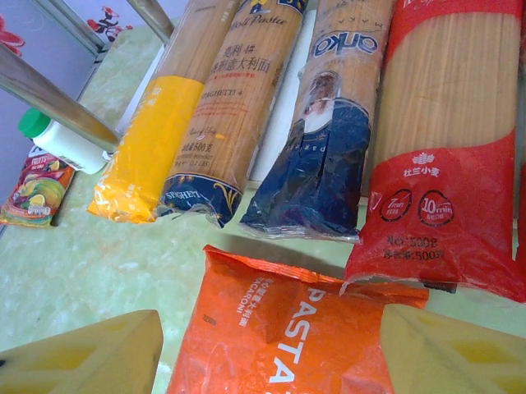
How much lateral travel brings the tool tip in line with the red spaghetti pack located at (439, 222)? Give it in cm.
8 centimeters to the right
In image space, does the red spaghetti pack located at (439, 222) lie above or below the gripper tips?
Above
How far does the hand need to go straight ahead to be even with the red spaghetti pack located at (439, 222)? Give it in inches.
About 3 inches
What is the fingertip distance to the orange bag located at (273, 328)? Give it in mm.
About 137 millimeters
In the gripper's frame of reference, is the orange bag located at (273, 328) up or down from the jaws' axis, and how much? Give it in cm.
10 centimeters down
